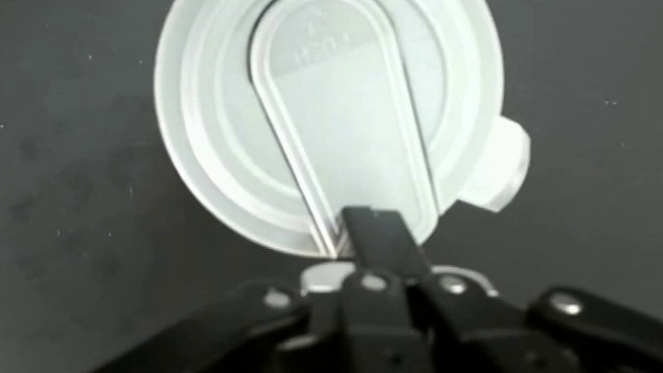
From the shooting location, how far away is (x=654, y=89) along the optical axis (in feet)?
1.455

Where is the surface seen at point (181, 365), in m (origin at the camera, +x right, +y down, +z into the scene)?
(-0.022, 0.026, 0.100)

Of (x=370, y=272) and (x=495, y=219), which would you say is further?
(x=495, y=219)

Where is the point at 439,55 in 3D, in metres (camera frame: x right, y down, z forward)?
(0.027, -0.034, 0.185)

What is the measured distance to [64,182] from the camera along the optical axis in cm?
39.3

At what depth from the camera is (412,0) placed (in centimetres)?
18.1

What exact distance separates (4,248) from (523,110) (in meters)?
0.320

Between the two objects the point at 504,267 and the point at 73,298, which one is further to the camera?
the point at 504,267

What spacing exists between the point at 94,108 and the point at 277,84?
245 mm

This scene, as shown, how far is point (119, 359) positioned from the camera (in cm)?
10.1

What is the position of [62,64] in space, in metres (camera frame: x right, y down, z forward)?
(-0.155, -0.070, 0.385)

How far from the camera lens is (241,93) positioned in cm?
18.0

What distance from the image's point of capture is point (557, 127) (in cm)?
43.7

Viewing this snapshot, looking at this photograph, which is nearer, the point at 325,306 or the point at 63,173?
the point at 325,306

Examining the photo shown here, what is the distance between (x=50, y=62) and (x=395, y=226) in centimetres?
29.6

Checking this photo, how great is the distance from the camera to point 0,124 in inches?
15.08

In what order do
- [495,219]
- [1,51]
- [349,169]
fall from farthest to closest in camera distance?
[495,219] > [1,51] > [349,169]

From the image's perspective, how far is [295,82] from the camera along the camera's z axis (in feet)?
0.592

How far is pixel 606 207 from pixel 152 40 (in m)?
0.293

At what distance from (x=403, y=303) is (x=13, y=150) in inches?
12.97

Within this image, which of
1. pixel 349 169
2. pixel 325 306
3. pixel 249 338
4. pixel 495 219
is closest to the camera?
pixel 249 338

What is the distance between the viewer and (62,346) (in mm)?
405
